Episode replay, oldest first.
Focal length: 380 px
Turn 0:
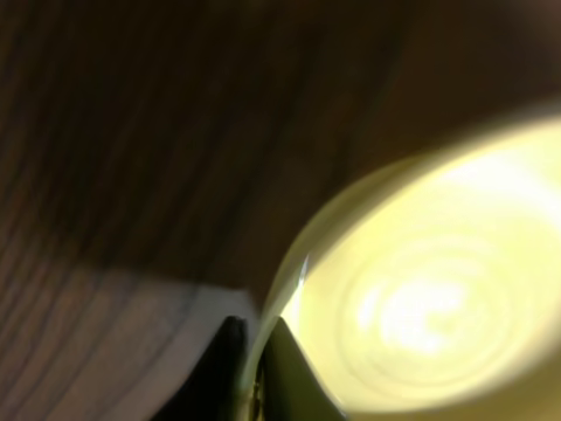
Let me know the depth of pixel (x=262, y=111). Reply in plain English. About 3.7 inches from the camera.
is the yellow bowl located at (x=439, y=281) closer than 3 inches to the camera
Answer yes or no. no
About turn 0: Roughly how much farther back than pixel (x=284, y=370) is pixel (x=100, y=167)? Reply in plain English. by 1.2 inches
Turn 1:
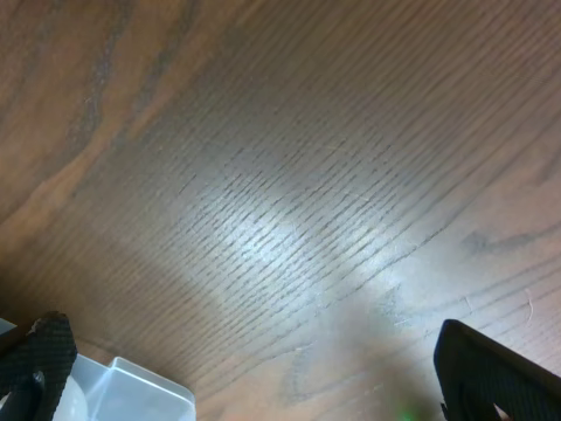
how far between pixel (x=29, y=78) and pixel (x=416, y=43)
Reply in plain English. The distance is about 7.2 inches.
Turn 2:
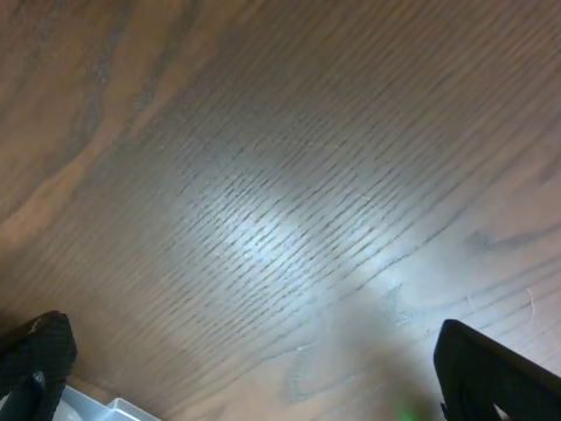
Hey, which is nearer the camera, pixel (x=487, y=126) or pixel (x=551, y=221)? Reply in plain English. That's pixel (x=487, y=126).
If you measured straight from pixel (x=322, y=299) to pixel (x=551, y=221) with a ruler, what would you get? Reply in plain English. About 5.8 inches.
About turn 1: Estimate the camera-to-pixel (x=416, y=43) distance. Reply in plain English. Estimated at 7.2 inches.
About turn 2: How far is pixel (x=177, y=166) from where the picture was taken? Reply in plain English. It's 7.6 inches away.
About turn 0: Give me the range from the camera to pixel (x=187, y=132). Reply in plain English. Estimated at 3.7 inches.
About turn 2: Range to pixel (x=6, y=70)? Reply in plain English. Its depth is about 6.4 inches.
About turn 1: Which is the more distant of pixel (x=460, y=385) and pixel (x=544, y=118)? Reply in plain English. pixel (x=544, y=118)
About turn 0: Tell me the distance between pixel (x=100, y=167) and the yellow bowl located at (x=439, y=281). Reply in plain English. Around 3.8 inches.
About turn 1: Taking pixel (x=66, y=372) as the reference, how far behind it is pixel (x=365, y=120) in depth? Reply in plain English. About 4.2 inches further away.
